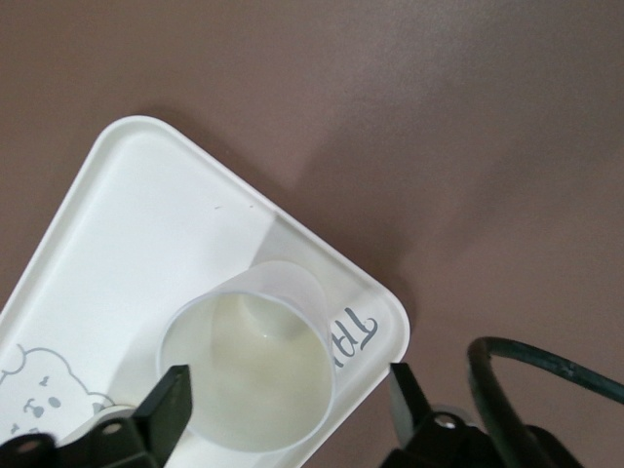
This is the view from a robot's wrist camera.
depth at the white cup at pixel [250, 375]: 203 mm
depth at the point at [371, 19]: 201 mm
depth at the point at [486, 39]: 197 mm
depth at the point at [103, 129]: 229 mm
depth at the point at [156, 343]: 254 mm
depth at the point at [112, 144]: 222 mm
